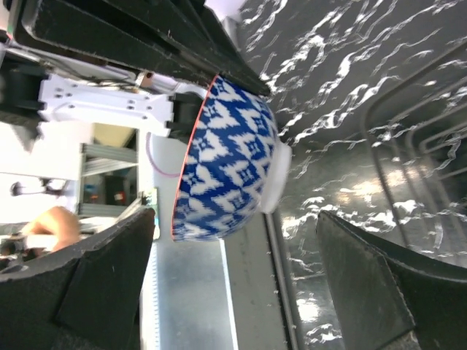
What's the distance to the blue-patterned bowl at (234, 136) from the camera position? Answer in centimeters. A rough figure will do.
=> 15 cm
